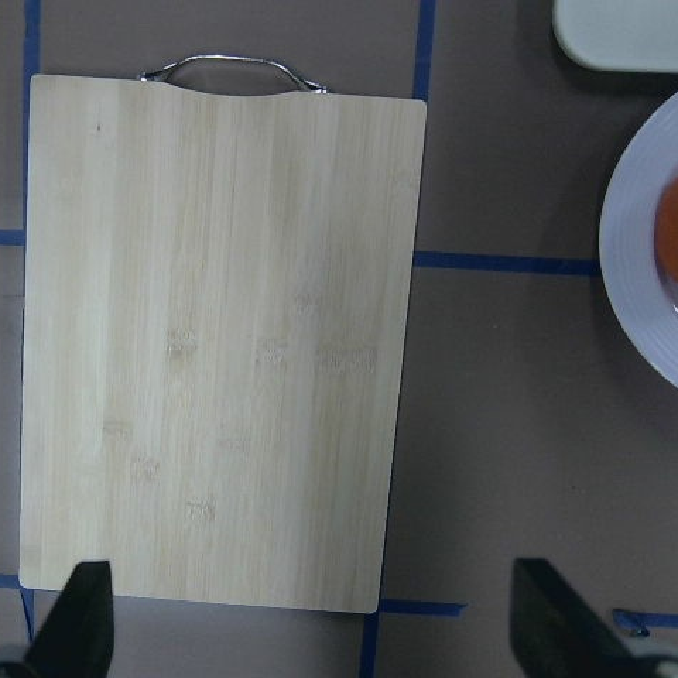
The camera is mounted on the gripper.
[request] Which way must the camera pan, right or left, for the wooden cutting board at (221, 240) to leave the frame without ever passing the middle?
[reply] right
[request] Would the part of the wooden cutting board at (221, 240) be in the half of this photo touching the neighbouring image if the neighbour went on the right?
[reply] no
